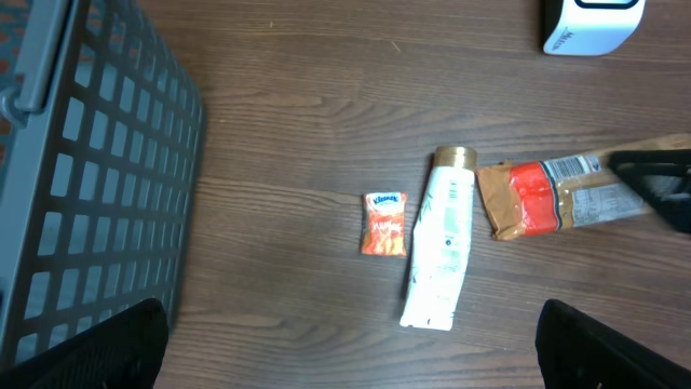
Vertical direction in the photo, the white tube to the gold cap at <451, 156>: up.
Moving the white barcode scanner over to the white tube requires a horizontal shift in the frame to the left.
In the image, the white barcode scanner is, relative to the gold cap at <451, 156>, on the right.
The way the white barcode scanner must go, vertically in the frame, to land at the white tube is down.
